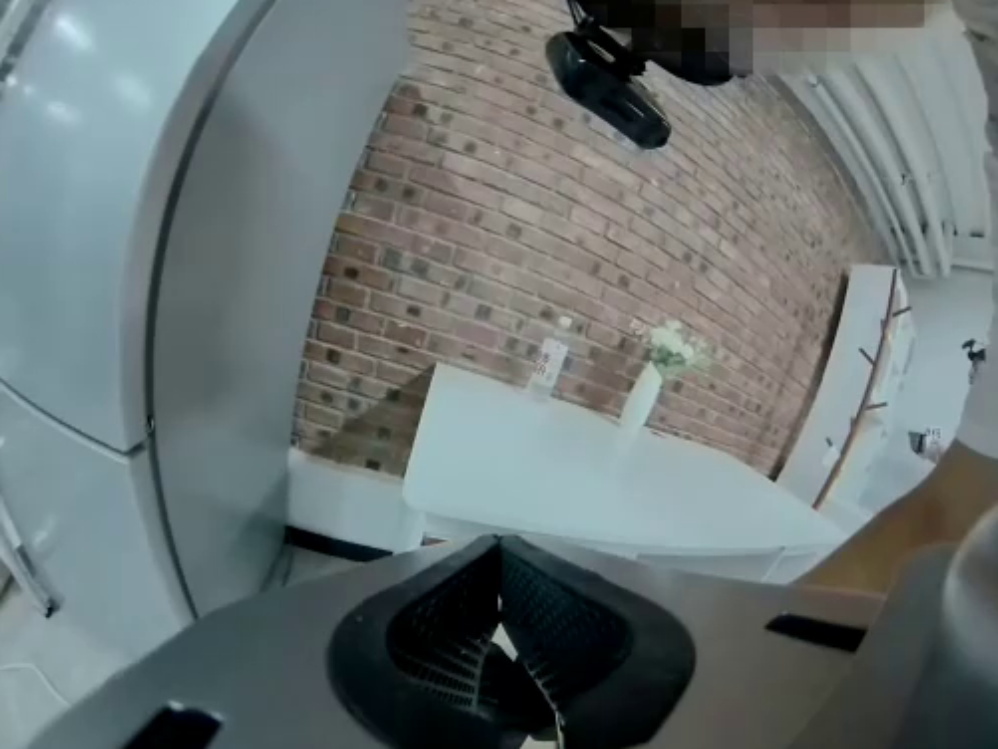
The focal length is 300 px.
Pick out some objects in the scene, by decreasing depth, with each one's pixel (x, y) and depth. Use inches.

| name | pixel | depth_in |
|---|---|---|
| white vase | [642, 399] | 30.2 |
| clear plastic bottle | [552, 353] | 28.2 |
| white flower bouquet | [672, 349] | 27.8 |
| white table | [487, 455] | 15.1 |

